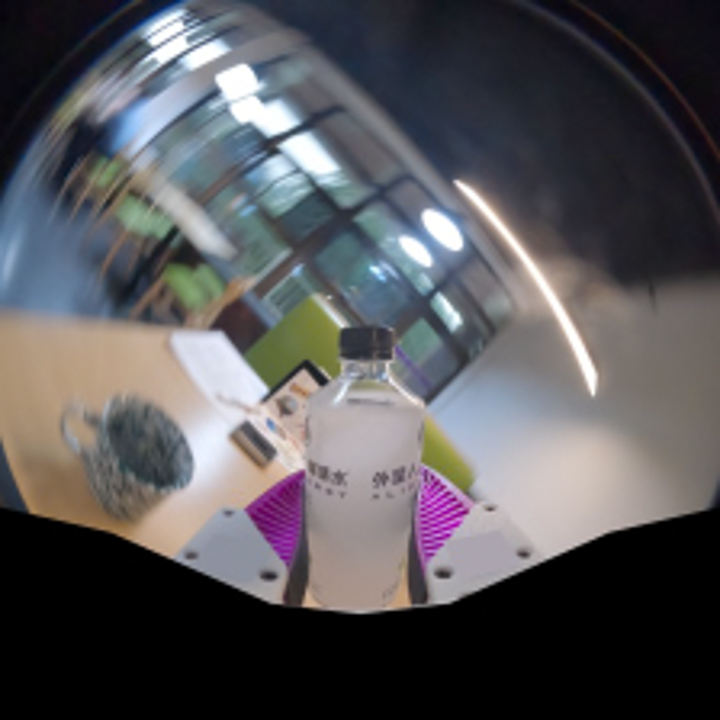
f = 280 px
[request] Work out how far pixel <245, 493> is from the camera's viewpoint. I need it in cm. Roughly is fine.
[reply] 36 cm
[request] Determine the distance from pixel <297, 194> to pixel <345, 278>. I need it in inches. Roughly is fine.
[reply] 43 in
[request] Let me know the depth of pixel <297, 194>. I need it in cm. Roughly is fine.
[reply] 256 cm
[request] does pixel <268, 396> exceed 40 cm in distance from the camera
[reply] Yep
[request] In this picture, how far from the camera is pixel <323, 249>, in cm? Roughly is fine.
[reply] 270 cm
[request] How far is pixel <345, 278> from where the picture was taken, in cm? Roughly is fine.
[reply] 276 cm
